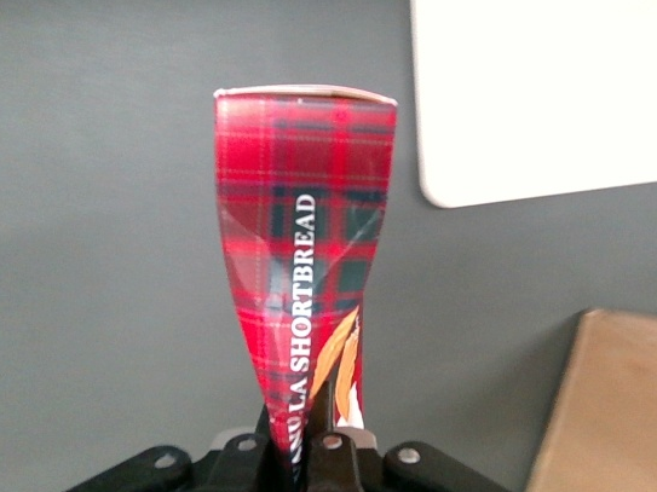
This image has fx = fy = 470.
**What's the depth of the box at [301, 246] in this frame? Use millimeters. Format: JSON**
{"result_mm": 108}

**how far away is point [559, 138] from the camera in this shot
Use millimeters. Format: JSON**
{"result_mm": 508}

